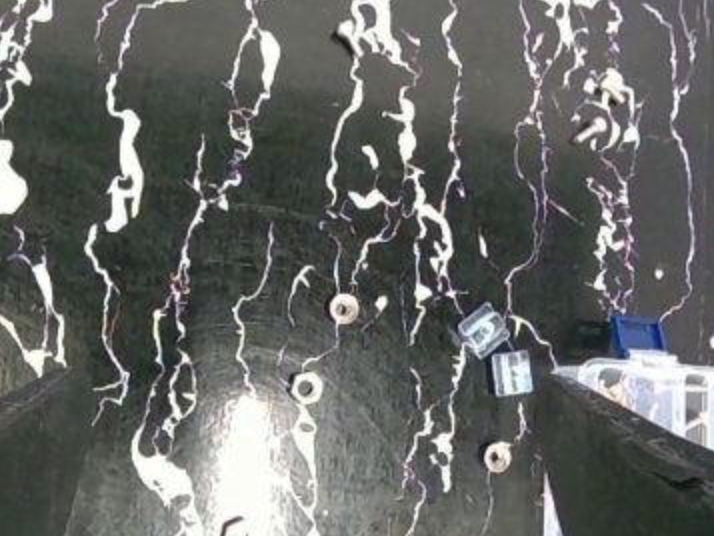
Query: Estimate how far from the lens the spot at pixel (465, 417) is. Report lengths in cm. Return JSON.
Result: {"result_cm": 36.4}
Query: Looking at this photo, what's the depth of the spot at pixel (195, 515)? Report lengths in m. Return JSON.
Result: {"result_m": 0.318}
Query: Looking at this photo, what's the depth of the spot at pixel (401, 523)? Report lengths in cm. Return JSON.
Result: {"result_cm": 34.8}
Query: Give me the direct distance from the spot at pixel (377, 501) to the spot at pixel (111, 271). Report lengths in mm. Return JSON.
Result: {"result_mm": 153}
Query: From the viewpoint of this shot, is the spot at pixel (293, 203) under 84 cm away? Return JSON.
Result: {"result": true}
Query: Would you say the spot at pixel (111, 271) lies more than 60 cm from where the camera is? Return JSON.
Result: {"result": false}
